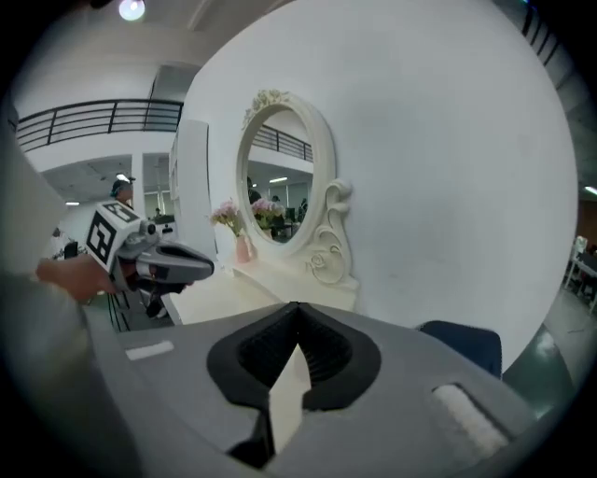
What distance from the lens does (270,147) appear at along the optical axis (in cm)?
51.0

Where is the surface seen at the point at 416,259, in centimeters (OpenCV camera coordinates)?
(29.3, 5.4, 28.8)

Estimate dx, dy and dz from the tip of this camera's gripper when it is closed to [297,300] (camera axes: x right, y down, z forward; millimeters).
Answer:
(3, 132, 287)

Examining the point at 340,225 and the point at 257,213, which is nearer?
the point at 340,225

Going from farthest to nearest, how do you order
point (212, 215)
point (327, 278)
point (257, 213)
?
point (257, 213) → point (212, 215) → point (327, 278)

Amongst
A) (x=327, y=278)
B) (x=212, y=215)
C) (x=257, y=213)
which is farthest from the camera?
(x=257, y=213)

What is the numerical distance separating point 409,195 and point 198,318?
731 mm

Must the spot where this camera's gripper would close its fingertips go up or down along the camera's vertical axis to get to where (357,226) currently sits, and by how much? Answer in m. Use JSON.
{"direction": "up", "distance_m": 0.083}

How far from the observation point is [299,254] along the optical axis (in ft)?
1.603

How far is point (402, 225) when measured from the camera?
0.298 meters

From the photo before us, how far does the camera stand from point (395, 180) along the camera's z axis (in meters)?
0.286

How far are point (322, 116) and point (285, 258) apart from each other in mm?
504

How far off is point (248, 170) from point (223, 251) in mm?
702

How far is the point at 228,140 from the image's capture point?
2.291 feet

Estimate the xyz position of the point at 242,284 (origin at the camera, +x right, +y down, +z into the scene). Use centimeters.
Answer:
(-26.1, 22.1, 61.8)

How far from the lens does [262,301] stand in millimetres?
511

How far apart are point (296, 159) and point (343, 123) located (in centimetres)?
18.9

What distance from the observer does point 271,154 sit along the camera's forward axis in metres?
0.518

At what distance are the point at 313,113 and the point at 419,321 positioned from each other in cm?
67.7

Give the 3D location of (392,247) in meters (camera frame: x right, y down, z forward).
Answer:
(0.242, 0.028, 0.324)

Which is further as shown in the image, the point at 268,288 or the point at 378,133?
the point at 268,288

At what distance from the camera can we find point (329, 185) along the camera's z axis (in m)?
0.345

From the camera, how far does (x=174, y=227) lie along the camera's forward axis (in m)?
1.763

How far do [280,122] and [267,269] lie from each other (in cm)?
58.6

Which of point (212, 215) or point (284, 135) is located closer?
point (284, 135)

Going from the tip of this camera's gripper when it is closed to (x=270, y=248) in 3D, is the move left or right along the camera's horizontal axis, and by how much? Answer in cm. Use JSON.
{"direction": "left", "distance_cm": 11.2}

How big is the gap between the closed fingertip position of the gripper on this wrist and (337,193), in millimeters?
321
